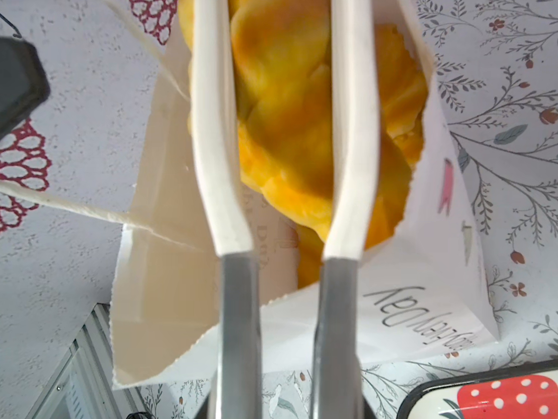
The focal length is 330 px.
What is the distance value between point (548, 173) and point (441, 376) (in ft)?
0.649

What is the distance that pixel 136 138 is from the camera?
1.767ft

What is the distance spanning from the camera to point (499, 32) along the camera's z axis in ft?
1.213

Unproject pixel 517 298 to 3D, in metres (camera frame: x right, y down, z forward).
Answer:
(0.205, 0.072, 0.281)

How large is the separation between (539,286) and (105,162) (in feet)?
1.851

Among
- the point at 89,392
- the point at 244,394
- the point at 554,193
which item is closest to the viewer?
the point at 244,394

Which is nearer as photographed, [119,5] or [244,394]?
[244,394]

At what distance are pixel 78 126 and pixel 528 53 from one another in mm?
567

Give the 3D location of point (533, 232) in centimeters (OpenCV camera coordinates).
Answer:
(22.6, 1.9, 29.1)

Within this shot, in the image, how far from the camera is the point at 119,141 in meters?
0.525

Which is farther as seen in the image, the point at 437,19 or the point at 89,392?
the point at 89,392

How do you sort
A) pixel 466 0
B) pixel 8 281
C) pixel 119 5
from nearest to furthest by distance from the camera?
pixel 466 0, pixel 119 5, pixel 8 281

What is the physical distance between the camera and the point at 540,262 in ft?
0.922

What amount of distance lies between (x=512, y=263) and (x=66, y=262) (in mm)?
611

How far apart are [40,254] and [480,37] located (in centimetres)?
66.4

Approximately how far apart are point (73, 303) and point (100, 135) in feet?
0.928

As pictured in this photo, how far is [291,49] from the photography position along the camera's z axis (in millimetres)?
91

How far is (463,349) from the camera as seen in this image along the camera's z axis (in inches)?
11.28

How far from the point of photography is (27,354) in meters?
0.571

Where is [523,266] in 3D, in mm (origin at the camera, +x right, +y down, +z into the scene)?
(215, 47, 287)

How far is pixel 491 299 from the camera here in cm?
29.2

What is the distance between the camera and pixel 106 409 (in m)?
0.508
